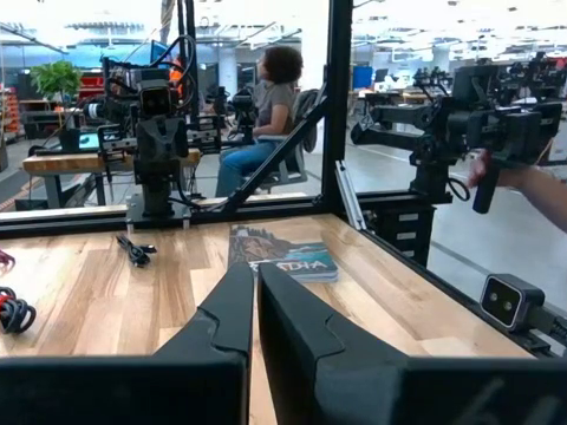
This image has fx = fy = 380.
> Calculate the tool-frame translation, excluding approach, that aligns the gripper with the red strap. Report lengths in inches. No need to be exact.
11 left; 7 down
> Please estimate how far the red strap lies ahead of the gripper tips along its pointing axis. Report lengths in inches. No need to be exact. Digits only.
11
